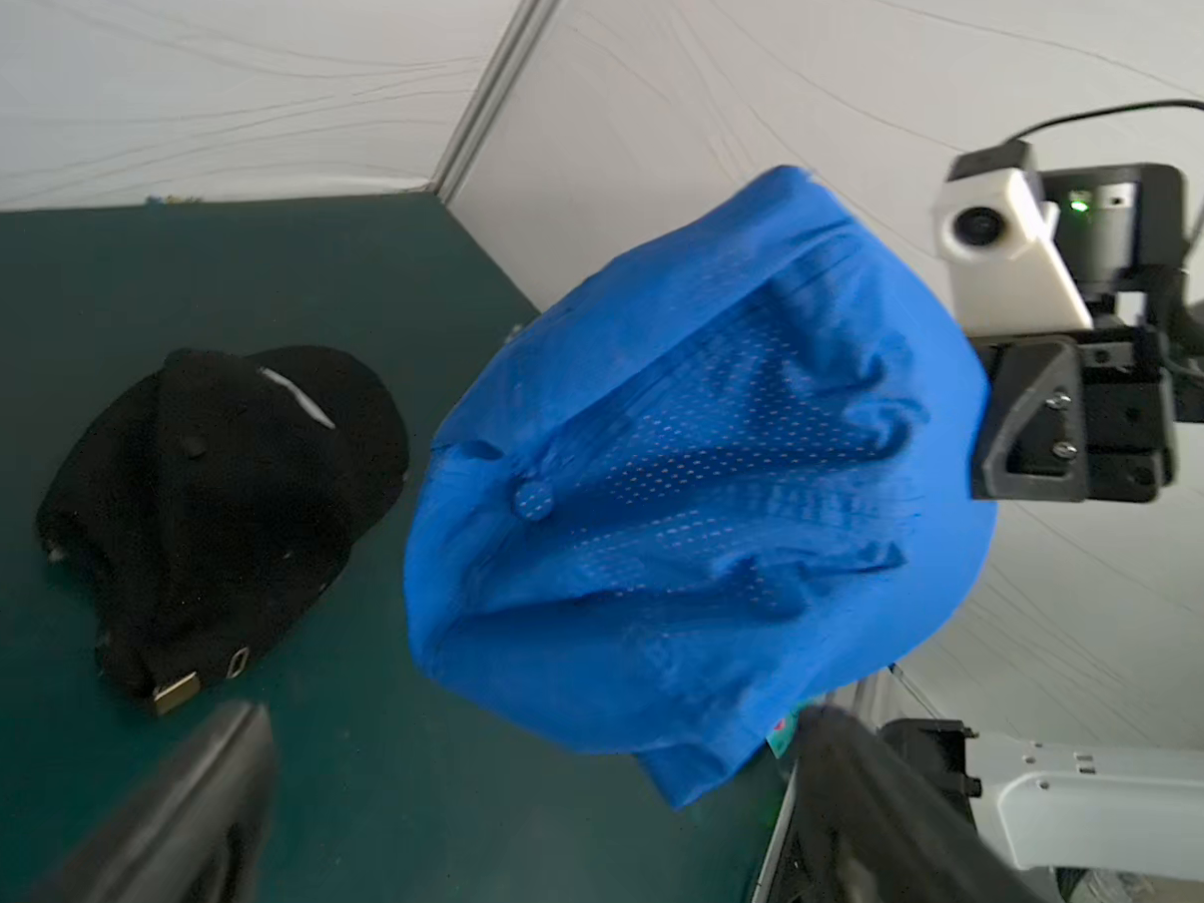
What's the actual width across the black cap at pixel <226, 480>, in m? In reality, the black cap at pixel <226, 480> is 0.251 m wide.
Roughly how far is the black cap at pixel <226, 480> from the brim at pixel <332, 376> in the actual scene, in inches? The actual distance between the black cap at pixel <226, 480> and the brim at pixel <332, 376> is close to 6.7 in.
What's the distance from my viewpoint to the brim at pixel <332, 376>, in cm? The distance from the camera to the brim at pixel <332, 376> is 54.1 cm.
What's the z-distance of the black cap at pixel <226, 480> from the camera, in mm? The black cap at pixel <226, 480> sits 381 mm from the camera.
